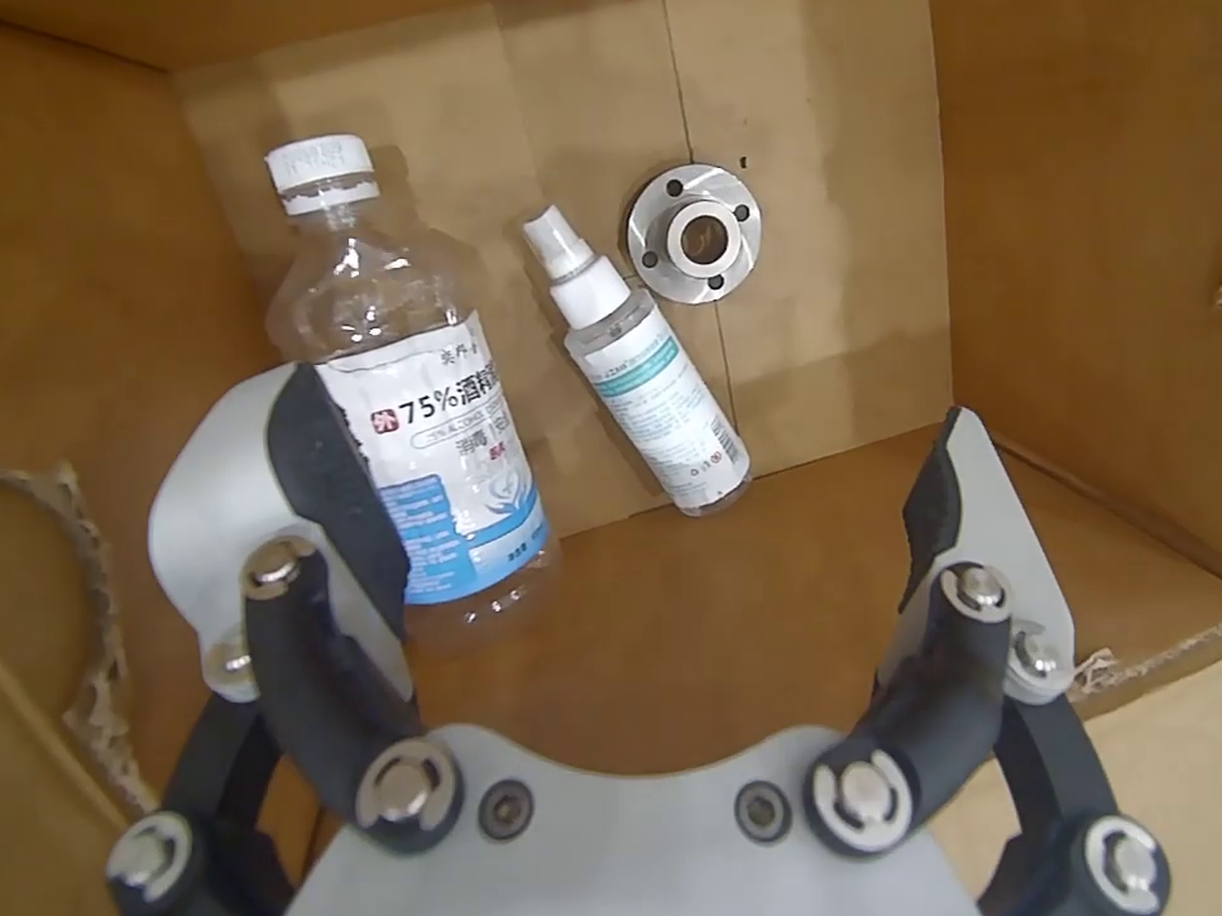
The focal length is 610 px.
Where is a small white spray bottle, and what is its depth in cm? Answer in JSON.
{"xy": [626, 349], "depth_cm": 22.4}
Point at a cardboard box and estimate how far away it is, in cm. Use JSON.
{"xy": [1069, 43], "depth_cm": 18.8}
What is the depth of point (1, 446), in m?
0.108
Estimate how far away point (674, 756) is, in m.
0.171
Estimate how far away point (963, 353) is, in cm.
27.4
